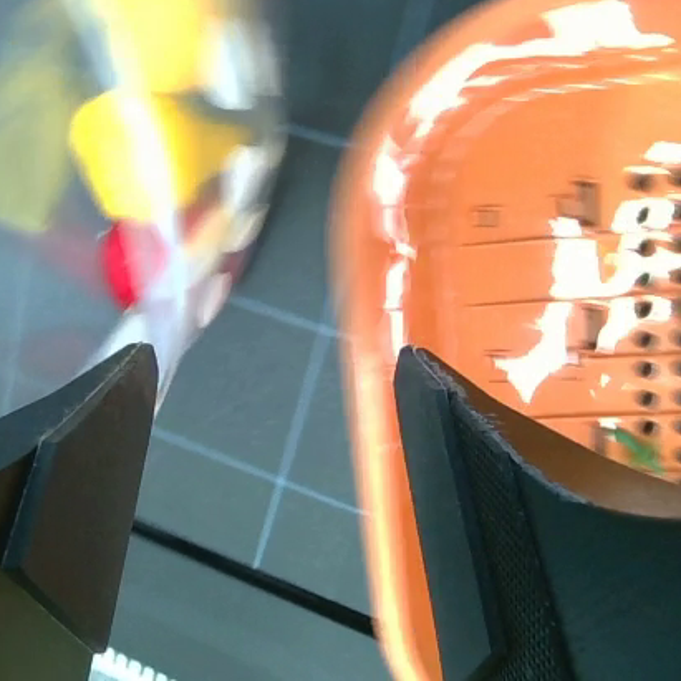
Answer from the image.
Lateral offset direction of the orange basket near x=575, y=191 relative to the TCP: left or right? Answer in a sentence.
In the photo, the orange basket is found to the right of the gripper.
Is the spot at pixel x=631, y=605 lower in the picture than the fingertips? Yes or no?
Yes.
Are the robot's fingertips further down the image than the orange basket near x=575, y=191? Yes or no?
Yes.
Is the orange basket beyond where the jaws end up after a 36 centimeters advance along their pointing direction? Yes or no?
No.
